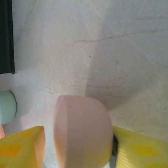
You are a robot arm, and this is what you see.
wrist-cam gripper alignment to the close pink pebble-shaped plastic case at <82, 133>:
right: 0.3 cm and up: 1.7 cm
